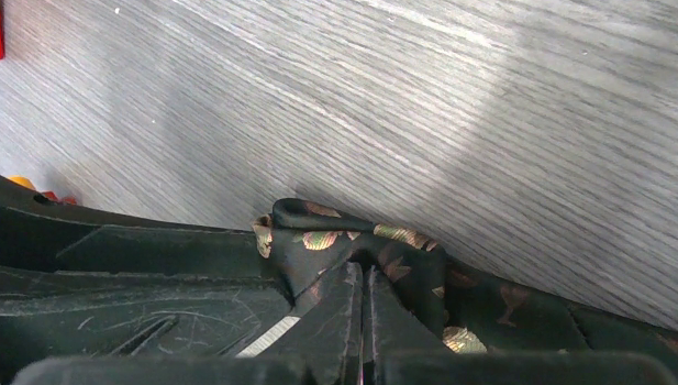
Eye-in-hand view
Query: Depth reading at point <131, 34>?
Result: 203mm.
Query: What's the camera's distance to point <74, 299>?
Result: 129mm.
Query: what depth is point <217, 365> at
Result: 34mm.
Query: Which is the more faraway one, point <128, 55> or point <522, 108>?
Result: Point <128, 55>.
